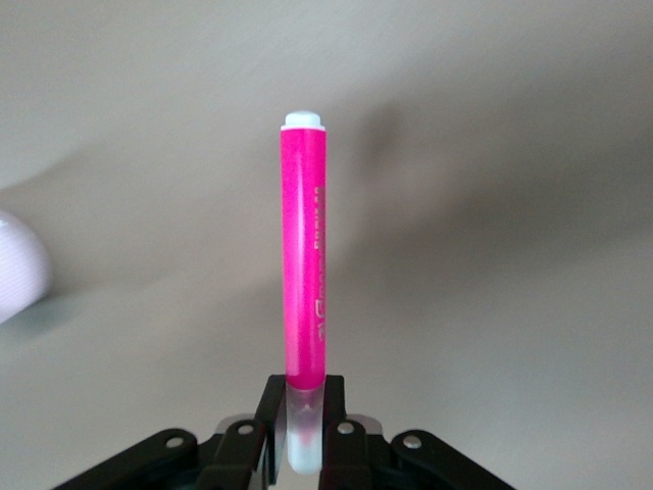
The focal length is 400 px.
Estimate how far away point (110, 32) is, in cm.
19.1
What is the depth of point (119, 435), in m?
0.328
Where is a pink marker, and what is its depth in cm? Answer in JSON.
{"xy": [302, 132], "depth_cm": 12.6}
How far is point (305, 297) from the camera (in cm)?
14.0
